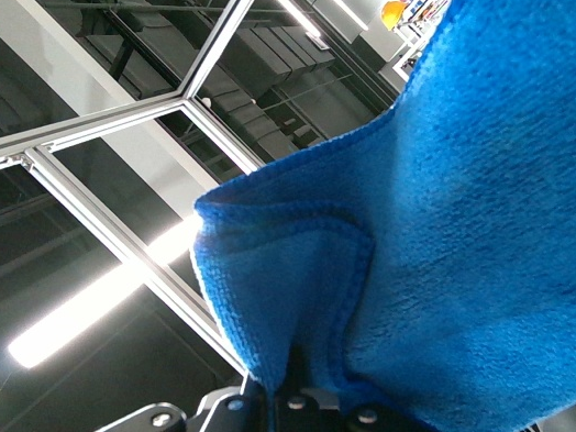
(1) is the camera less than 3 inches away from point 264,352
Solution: Nope.
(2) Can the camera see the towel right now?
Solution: Yep.
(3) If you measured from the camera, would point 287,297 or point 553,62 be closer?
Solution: Point 553,62.
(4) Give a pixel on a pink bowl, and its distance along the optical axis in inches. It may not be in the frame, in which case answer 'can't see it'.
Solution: can't see it
